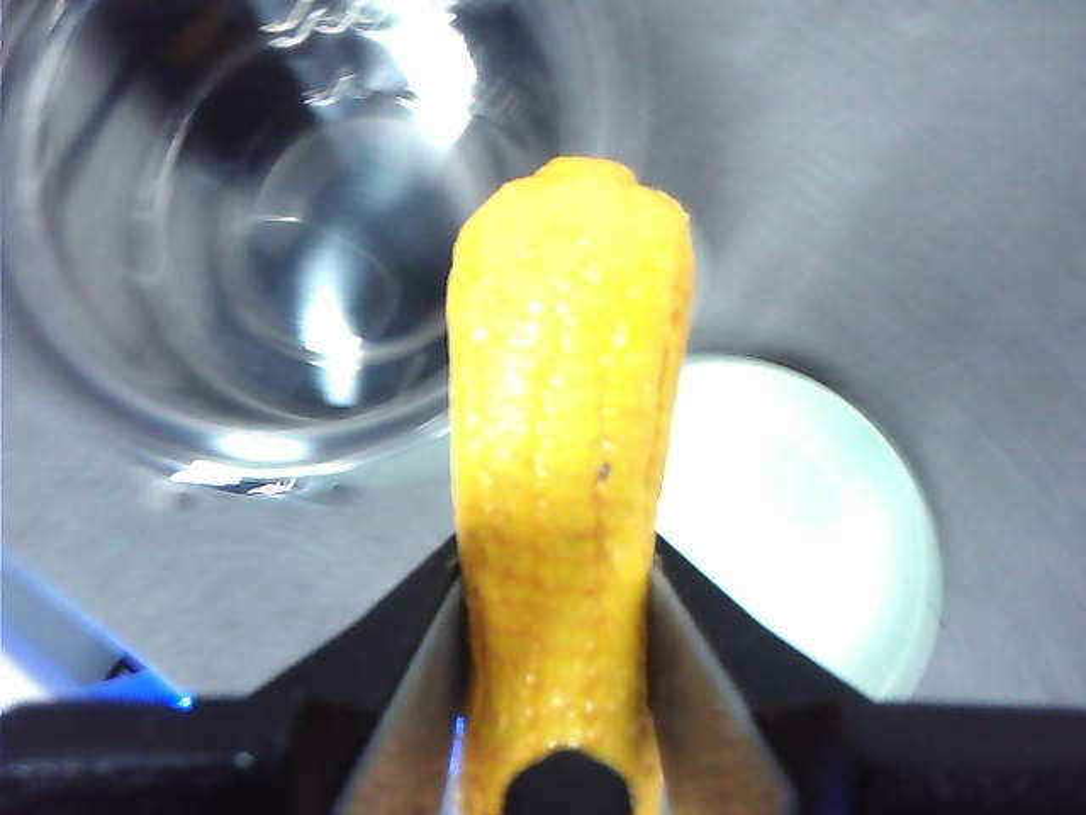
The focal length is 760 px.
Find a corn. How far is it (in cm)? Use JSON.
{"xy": [570, 457], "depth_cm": 10.3}
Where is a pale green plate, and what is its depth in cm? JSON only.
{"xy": [796, 527], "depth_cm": 38.1}
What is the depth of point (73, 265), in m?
0.295
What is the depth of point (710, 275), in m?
0.395
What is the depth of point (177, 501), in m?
0.393
